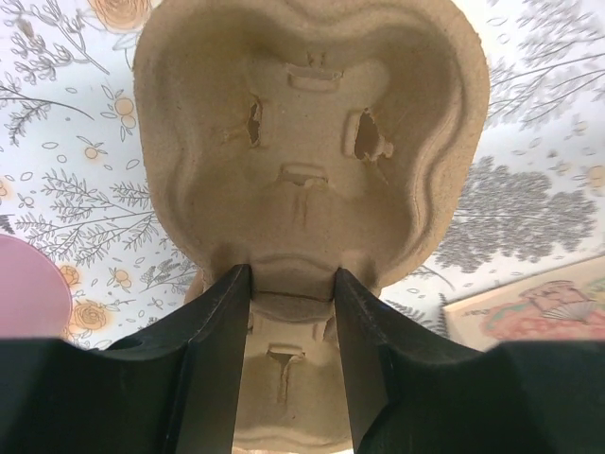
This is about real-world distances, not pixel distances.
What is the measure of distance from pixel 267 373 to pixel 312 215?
8.2 centimetres

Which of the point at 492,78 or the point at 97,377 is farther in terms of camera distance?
the point at 492,78

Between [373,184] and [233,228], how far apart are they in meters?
0.062

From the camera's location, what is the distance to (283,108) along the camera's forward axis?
0.500ft

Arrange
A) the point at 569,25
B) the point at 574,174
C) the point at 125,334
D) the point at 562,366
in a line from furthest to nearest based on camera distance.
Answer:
the point at 125,334
the point at 574,174
the point at 569,25
the point at 562,366

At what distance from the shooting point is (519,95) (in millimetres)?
241

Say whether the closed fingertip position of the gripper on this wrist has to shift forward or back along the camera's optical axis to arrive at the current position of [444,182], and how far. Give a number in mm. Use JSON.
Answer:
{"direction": "back", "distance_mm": 27}

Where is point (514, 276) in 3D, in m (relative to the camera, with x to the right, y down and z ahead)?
(0.174, 0.037, 0.291)

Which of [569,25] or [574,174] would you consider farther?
[574,174]

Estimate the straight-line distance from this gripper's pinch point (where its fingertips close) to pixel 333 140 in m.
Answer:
0.059

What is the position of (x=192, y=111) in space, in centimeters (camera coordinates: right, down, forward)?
(-3.5, -4.1, 12.7)

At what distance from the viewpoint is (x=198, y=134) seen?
0.130 m

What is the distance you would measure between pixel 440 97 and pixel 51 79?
0.819ft

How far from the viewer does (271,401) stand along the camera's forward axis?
0.599 ft

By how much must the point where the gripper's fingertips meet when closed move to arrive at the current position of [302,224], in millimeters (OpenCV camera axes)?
(4, -20, 3)

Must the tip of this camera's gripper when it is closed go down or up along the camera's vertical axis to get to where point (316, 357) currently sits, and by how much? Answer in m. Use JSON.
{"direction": "down", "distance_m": 0.043}

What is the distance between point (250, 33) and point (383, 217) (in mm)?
83

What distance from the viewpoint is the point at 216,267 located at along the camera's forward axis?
5.72 inches

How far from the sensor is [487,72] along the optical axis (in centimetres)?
10.7

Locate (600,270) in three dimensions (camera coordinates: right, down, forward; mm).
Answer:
(234, 31, 281)

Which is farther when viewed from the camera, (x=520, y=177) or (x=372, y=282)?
(x=520, y=177)

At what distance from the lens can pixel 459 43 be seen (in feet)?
0.347

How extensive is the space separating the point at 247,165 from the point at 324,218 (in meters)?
0.040

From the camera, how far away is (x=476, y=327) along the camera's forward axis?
0.861 feet

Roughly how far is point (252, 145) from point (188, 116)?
0.037 meters

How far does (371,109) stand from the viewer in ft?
0.488

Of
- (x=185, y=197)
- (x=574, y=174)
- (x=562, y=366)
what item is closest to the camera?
(x=562, y=366)
